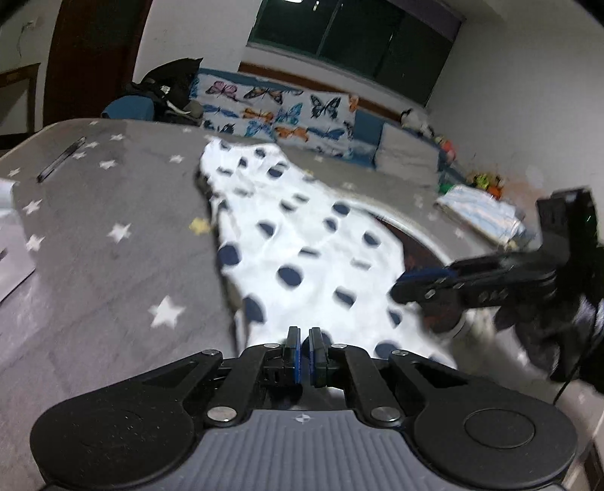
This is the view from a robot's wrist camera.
pixel (x=384, y=156) distance to camera: 2.00 m
pixel (x=395, y=158) z distance from camera: 2.01 m
pixel (x=337, y=152) compared to pixel (x=386, y=257), nearer: pixel (x=386, y=257)
pixel (x=449, y=327) distance from lens: 0.27 m
pixel (x=509, y=158) depth: 1.73 m
